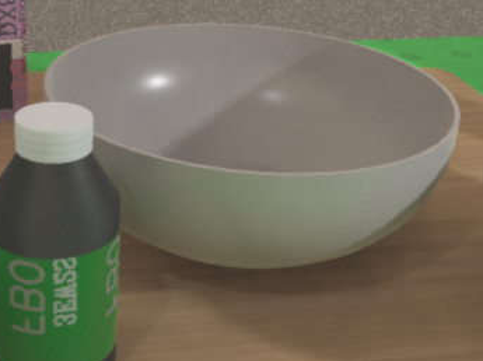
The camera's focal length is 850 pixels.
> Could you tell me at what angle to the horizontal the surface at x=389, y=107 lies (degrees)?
75
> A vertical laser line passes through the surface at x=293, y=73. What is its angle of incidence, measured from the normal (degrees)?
76
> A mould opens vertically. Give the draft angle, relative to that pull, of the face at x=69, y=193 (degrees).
30
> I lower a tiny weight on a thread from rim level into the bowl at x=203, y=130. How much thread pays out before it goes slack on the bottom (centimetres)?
8
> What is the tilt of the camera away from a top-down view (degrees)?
63
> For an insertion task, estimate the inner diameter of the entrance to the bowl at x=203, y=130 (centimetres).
22
